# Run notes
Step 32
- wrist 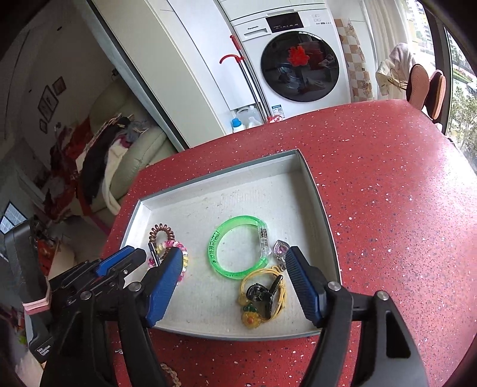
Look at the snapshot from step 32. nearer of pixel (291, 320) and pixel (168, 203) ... pixel (291, 320)
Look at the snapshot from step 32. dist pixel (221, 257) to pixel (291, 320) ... 108mm
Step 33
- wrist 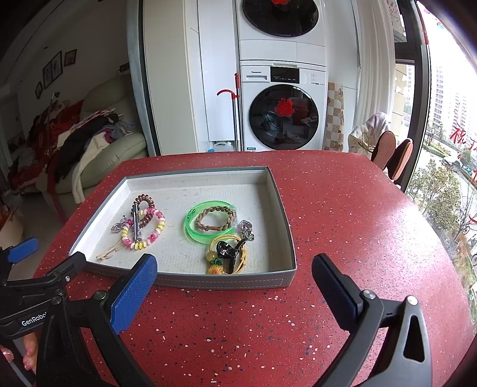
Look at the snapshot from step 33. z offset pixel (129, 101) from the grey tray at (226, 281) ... 965mm
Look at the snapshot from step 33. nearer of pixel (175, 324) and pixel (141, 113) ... pixel (175, 324)
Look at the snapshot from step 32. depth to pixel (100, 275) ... 154mm
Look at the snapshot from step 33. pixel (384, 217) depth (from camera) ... 240mm
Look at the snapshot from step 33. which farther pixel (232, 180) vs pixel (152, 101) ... pixel (152, 101)
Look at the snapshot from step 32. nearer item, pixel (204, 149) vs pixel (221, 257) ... pixel (221, 257)
